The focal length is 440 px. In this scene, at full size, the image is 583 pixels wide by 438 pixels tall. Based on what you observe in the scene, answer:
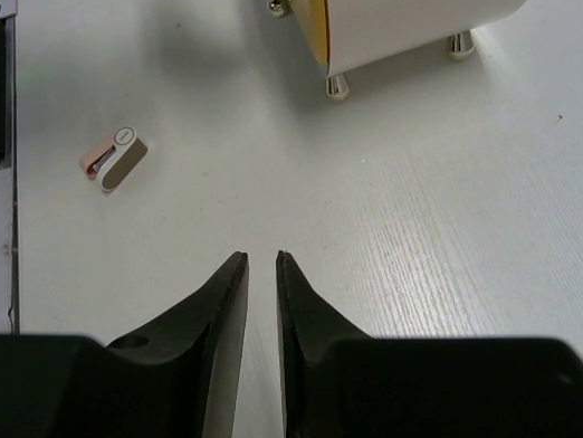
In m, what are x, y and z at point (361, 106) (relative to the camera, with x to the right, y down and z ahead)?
(0.068, -0.110, 0.428)

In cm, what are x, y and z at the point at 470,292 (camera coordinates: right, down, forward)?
(14.4, 5.9, 35.4)

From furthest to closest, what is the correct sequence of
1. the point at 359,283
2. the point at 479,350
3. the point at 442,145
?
the point at 442,145
the point at 359,283
the point at 479,350

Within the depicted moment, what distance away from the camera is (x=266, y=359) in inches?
14.08

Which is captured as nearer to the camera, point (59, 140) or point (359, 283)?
point (359, 283)

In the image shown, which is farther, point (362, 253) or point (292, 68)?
point (292, 68)

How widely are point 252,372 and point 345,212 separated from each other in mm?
157

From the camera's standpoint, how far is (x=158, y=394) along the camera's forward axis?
0.159ft

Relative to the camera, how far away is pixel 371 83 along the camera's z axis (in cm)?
43.6

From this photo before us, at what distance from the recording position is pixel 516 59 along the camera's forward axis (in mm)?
422

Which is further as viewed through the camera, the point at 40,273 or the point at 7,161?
the point at 7,161

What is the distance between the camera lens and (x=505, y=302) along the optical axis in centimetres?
34.7

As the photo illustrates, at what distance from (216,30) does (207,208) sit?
0.715 ft

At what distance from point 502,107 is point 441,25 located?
113mm

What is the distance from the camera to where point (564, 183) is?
0.374 meters

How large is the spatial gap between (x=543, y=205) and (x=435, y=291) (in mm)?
119

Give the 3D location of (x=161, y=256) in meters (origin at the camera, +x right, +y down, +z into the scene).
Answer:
(-0.121, 0.035, 0.403)

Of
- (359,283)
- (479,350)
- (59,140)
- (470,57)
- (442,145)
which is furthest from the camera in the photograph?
(59,140)

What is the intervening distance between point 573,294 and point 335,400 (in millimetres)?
379

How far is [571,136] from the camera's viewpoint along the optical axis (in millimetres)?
387

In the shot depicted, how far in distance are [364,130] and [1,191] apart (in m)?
0.383

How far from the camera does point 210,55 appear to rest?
479 millimetres

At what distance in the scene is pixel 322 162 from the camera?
41.3 centimetres
